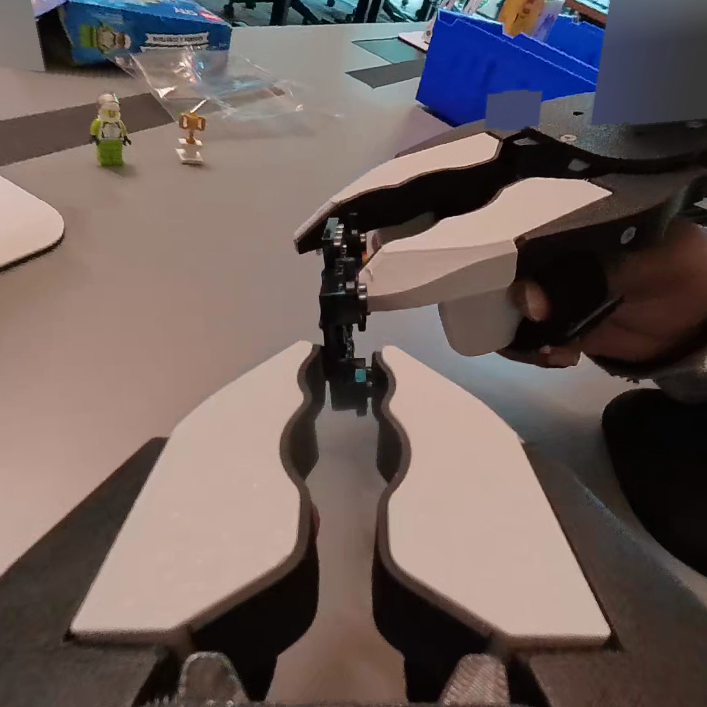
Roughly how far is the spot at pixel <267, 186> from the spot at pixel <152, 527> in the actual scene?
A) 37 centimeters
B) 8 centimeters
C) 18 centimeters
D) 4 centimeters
A
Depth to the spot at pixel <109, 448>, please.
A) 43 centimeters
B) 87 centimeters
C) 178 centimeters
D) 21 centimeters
D
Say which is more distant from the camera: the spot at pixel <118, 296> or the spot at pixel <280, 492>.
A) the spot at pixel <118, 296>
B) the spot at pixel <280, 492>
A
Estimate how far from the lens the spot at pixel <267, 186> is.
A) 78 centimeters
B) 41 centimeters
B
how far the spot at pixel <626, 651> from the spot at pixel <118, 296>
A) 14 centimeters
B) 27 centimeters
B
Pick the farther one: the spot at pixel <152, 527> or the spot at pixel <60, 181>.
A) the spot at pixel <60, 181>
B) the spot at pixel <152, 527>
A
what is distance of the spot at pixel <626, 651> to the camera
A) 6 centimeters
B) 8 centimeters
A
